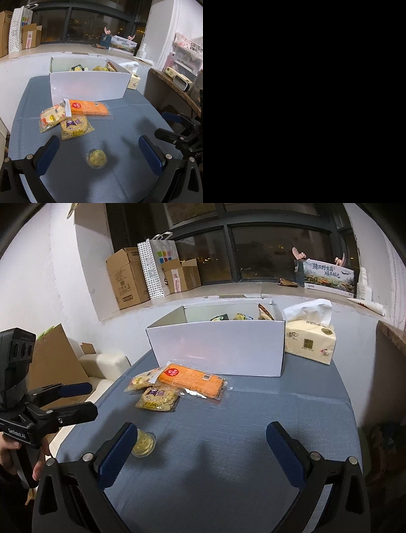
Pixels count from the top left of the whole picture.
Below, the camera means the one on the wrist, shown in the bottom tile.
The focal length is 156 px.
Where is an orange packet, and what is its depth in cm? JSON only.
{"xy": [193, 382], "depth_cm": 29.1}
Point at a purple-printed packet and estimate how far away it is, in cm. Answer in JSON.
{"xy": [157, 400], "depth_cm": 28.1}
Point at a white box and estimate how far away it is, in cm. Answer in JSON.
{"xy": [218, 350], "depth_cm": 29.9}
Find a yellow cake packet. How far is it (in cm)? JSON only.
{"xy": [143, 379], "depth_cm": 31.3}
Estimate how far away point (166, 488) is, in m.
0.165
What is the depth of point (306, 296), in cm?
36.0
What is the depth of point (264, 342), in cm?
25.6
